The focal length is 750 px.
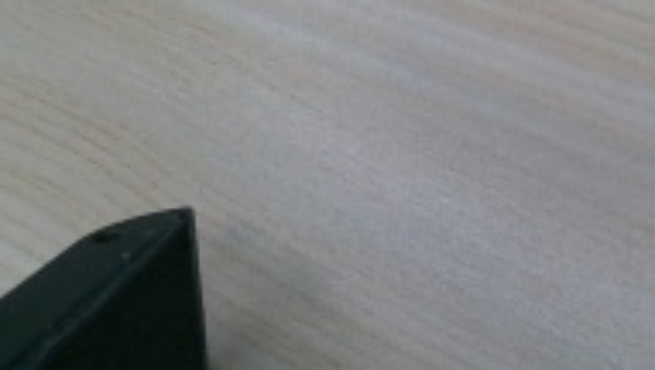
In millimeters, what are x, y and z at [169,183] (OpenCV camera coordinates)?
(-23, 0, 119)

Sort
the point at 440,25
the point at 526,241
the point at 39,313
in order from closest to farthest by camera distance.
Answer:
the point at 39,313 < the point at 526,241 < the point at 440,25

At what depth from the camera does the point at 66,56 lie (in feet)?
0.439

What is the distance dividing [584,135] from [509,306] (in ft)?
0.099

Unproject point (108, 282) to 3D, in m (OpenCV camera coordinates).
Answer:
(-0.019, 0.009, 0.073)

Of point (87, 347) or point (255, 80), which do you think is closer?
point (87, 347)

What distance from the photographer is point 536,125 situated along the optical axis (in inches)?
4.43

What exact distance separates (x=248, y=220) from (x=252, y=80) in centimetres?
2.5

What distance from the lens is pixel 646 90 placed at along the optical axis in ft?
0.367

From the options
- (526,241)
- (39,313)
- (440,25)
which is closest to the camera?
(39,313)

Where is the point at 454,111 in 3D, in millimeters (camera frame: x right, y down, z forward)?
(20, -12, 116)

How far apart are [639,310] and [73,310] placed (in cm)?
7.0

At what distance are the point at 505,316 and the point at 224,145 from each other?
0.051 metres

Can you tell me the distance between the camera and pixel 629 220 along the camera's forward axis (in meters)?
0.103

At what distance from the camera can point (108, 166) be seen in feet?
0.400

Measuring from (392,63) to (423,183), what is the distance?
0.075 ft

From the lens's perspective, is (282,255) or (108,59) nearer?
(282,255)

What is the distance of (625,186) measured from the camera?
10.5 cm

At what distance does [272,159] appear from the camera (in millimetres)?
118

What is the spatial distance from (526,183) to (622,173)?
0.048 feet

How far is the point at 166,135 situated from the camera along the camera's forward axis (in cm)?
12.3

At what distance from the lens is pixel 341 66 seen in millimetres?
124

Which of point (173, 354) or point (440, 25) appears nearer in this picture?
point (173, 354)
